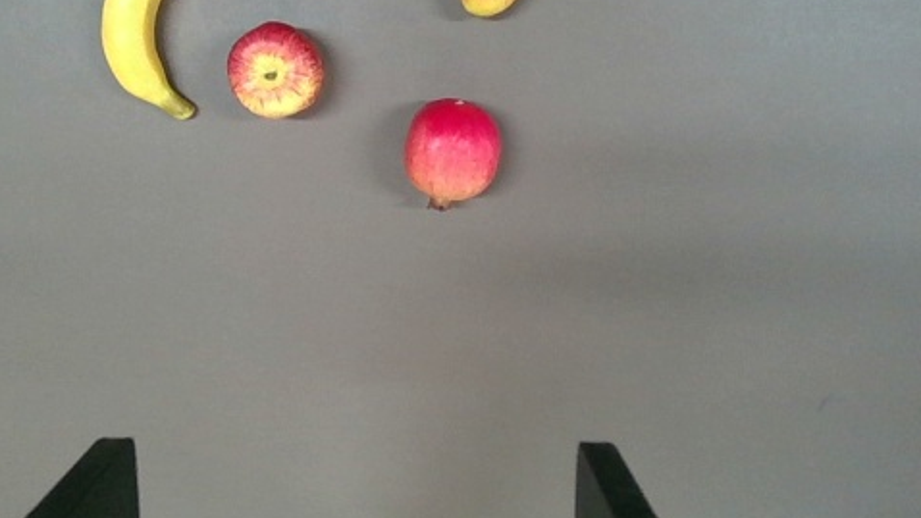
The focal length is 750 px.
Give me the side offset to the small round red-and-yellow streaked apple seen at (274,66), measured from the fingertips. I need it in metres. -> 0.086 m to the left
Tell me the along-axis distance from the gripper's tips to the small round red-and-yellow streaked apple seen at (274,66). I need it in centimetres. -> 40.5 cm
